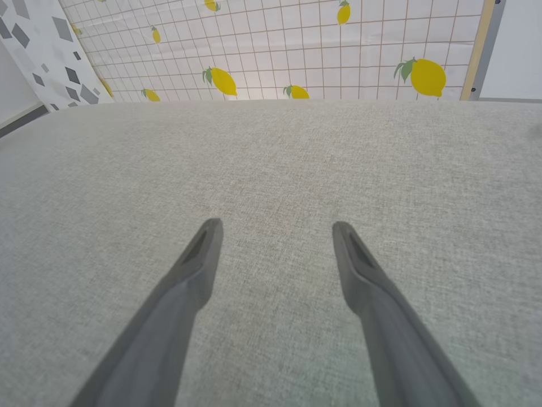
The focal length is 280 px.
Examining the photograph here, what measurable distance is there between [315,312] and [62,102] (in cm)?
163.3

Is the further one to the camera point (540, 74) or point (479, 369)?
point (540, 74)

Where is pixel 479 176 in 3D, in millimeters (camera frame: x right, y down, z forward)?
(127, -16, 167)

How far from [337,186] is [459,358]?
0.11 meters

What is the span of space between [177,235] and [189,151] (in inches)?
4.02

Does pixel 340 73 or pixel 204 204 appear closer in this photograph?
pixel 204 204

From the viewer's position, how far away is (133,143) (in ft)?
0.92

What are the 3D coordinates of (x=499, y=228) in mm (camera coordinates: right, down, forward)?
(114, 12, 137)

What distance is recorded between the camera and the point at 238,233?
162 mm

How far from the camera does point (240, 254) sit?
0.15 meters

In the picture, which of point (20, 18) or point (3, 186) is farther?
point (20, 18)

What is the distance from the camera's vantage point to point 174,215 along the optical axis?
184 millimetres

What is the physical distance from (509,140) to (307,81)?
0.66 metres

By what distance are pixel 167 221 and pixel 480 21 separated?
2.403ft

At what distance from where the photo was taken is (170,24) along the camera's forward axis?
0.81 meters

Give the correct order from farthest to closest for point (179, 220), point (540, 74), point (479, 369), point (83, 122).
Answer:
point (540, 74) → point (83, 122) → point (179, 220) → point (479, 369)

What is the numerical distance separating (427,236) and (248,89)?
0.83 m

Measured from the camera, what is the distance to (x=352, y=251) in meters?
0.09

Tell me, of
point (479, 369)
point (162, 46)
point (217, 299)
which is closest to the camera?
point (479, 369)

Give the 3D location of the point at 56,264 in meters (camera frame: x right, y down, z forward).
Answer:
(-0.134, 0.038, 0.170)

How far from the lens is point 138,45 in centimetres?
90.9

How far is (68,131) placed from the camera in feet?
1.15

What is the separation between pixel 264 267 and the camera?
0.14 metres
